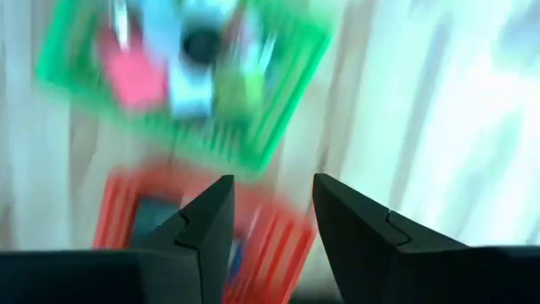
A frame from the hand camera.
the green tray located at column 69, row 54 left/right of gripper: left
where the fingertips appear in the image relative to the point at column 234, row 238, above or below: above
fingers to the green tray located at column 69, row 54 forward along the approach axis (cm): 10.8
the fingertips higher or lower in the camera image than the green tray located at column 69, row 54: lower
